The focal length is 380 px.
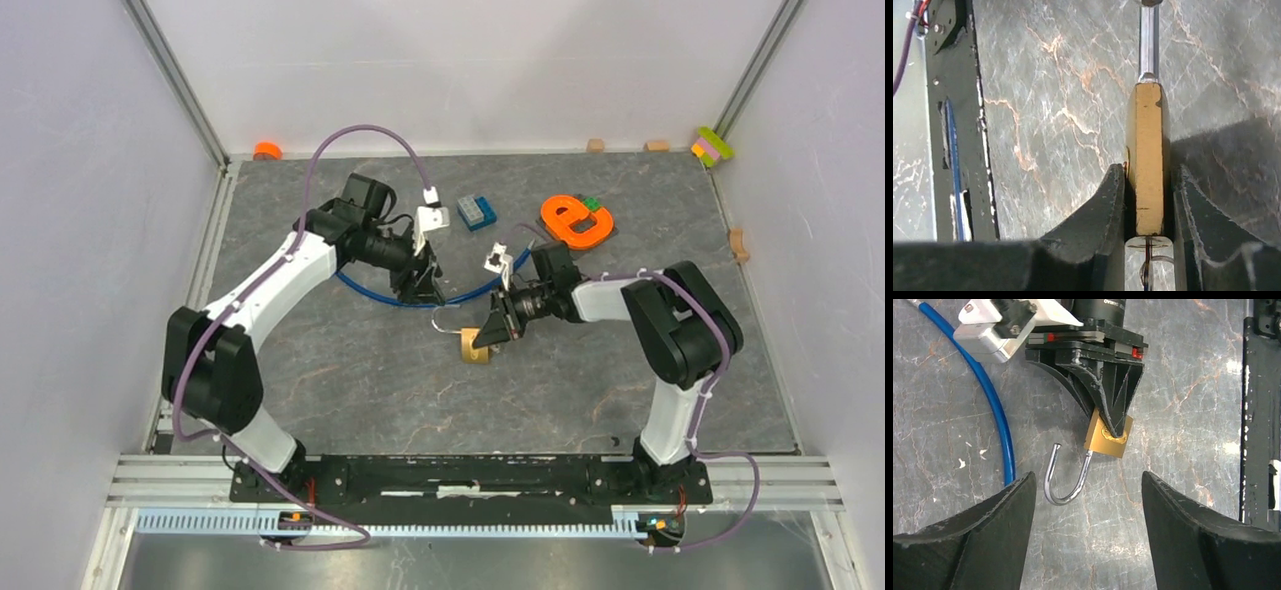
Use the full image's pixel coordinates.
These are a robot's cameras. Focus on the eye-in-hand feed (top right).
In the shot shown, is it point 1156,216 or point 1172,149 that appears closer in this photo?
point 1156,216

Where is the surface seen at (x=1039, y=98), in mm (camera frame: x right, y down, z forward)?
(-32, -33, 277)

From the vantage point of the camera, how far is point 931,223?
1.386ft

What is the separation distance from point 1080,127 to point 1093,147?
0.018 meters

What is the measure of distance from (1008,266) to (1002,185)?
0.937 ft

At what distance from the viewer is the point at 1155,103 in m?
0.123

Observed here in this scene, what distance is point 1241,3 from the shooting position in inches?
5.93

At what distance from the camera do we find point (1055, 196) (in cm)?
25.5

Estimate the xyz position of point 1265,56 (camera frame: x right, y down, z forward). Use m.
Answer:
(0.071, -0.035, 0.141)

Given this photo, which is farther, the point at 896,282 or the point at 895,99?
the point at 895,99

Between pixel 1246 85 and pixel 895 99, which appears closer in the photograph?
pixel 1246 85

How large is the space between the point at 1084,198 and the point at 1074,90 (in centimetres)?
6.7

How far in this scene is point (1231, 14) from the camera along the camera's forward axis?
0.155 meters

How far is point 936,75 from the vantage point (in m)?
0.435

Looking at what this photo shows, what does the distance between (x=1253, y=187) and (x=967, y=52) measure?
317 mm

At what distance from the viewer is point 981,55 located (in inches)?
14.21

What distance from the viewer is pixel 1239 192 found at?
0.488ft

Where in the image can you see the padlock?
(1146, 137)
